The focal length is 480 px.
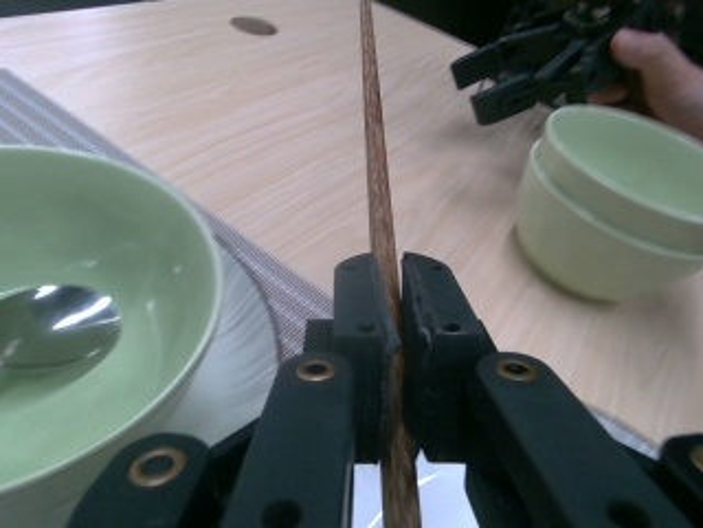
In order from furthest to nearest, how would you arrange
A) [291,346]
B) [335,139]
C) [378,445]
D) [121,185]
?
[335,139], [291,346], [121,185], [378,445]

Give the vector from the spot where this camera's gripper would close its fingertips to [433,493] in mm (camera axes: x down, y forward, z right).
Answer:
(76, 60, 22)

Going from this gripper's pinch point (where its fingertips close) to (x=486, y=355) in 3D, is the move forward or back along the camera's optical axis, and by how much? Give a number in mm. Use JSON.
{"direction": "back", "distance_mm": 36}

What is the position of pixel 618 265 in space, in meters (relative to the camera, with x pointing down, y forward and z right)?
(0.001, 0.257, 0.143)

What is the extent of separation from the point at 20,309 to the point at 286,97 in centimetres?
28.3

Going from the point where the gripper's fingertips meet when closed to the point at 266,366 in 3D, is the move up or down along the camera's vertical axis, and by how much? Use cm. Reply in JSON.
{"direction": "down", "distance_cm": 3.2}

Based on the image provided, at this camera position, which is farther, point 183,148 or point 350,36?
point 350,36

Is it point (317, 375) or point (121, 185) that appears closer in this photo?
point (317, 375)

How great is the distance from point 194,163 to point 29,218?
137mm

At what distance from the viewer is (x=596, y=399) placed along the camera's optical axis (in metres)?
0.249

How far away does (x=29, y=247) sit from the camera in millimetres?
182

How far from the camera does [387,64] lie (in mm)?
510

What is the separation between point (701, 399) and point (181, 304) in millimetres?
283

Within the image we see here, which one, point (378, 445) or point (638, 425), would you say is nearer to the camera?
point (378, 445)

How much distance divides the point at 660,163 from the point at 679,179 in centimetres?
1.6

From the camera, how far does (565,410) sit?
62mm

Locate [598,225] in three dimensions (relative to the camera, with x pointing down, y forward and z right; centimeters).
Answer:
(-2.0, 24.8, 12.8)

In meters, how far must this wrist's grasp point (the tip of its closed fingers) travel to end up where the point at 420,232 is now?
0.204

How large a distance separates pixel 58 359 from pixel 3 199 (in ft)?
0.203

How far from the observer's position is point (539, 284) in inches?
11.99

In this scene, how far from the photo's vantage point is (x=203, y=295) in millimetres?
153

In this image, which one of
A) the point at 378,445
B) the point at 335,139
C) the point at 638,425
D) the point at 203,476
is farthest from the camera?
the point at 335,139

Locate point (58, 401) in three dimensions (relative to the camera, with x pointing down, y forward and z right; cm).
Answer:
(5.2, 17.8, -11.2)

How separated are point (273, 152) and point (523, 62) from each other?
0.216 m

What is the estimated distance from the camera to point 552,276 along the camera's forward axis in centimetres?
29.5

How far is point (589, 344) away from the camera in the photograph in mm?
277

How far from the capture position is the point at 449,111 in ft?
1.522
